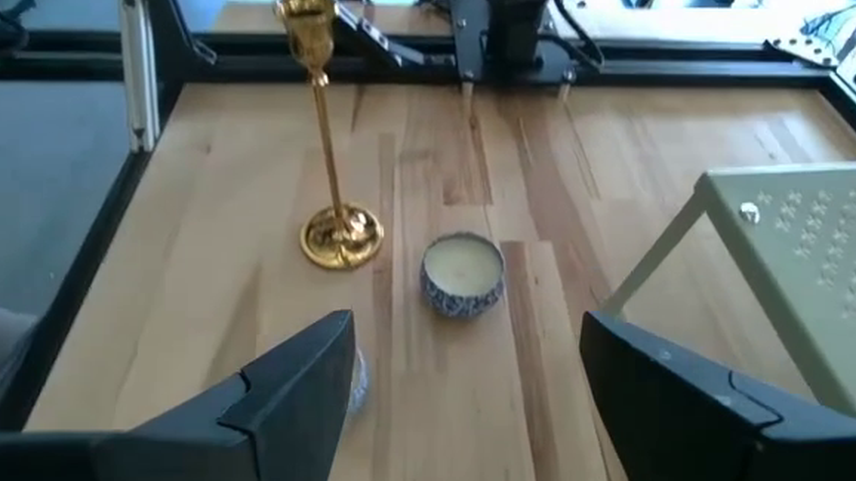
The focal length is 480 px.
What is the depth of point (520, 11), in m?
0.48
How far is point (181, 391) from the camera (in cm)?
31.1
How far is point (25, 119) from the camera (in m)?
1.53
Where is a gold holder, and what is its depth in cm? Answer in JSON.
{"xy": [341, 233], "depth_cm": 38.1}
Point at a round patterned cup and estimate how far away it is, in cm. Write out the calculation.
Pixel: (462, 261)
Edges: (421, 275), (502, 275)
Apparent size = 502 - 421 = 81 px
Actual size ≈ 5.7 cm
Distance from the camera = focal length * actual size / apparent size = 480 * 5.7 / 81 = 33.8 cm
